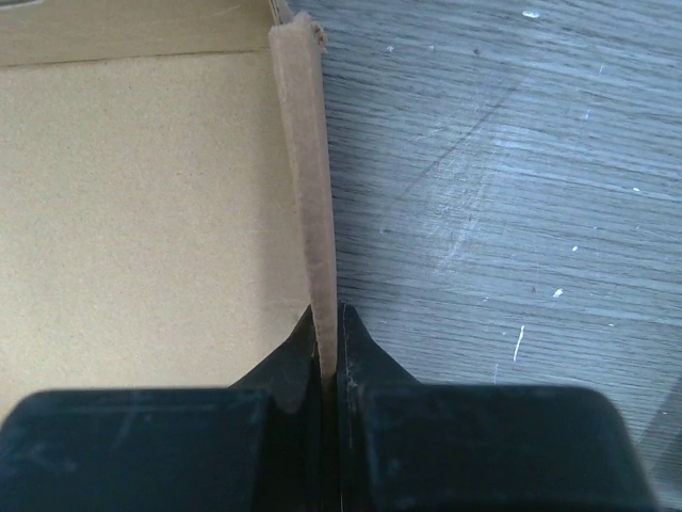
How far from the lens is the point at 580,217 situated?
0.14m

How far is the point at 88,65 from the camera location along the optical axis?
0.398 feet

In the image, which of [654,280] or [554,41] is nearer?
[554,41]

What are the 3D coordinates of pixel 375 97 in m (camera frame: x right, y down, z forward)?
(0.012, -0.048, 0.123)

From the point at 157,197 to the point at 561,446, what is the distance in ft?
0.44

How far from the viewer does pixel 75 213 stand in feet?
0.47

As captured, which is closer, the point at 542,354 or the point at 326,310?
the point at 326,310

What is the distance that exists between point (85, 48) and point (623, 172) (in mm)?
166

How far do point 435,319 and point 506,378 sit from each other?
43mm

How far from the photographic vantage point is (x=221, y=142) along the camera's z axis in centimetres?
12.9

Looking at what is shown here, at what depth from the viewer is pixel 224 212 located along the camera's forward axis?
139 millimetres

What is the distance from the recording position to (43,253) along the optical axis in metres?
0.15

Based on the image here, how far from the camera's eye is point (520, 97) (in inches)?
4.79

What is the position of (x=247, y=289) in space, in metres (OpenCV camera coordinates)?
(-0.032, 0.010, 0.151)

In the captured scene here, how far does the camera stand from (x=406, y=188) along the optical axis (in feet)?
0.45

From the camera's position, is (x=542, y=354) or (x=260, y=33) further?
(x=542, y=354)

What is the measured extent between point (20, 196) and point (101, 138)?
0.04 metres
